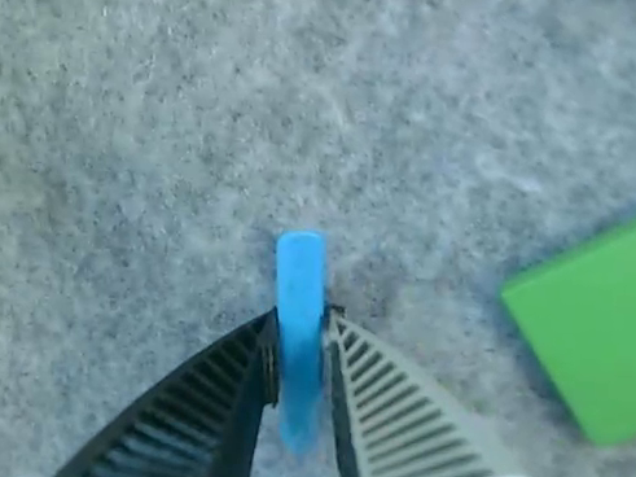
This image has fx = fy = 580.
> So how far away from us is the spot at (197, 307) in this picture?
A) 0.118 meters
B) 0.071 meters
A)
> Tell me the distance from the viewpoint to the spot at (118, 96).
A) 0.109 meters
B) 0.229 meters
A)
> What's the depth of the spot at (109, 97) in this frame?
A) 0.166 meters
B) 0.109 meters
C) 0.384 meters
D) 0.253 meters
B)
> Judge whether the spot at (148, 176) lies more than 0.2 meters away from the camera.
A) Yes
B) No
B)
> Of the spot at (45, 438) and the spot at (492, 127), which lies nearer to the camera?
A) the spot at (45, 438)
B) the spot at (492, 127)
B)
